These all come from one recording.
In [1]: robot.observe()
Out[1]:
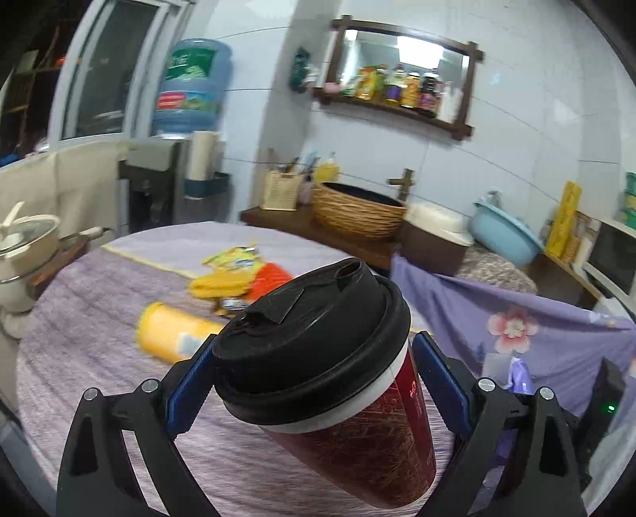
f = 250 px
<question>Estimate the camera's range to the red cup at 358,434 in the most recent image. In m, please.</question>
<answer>About 0.076 meters.</answer>
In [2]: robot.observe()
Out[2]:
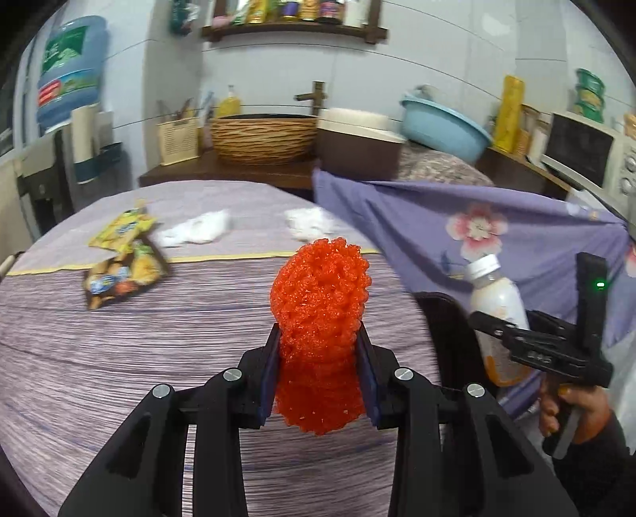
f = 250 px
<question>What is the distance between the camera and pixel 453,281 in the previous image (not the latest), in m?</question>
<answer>About 0.660 meters.</answer>
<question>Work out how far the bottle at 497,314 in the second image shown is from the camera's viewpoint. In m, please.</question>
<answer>About 0.185 meters.</answer>
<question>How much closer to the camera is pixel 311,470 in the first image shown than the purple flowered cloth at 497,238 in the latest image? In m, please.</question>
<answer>0.306 meters.</answer>
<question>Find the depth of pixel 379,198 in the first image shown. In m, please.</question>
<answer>About 0.980 meters.</answer>
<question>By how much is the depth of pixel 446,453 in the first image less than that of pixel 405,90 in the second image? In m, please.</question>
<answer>0.587 meters.</answer>
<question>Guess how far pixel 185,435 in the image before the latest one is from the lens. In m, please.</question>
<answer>About 0.180 meters.</answer>
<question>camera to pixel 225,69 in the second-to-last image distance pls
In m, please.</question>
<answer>About 0.662 meters.</answer>
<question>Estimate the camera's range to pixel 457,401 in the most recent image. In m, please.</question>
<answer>About 0.066 meters.</answer>
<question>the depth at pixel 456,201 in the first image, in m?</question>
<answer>About 1.006 meters.</answer>
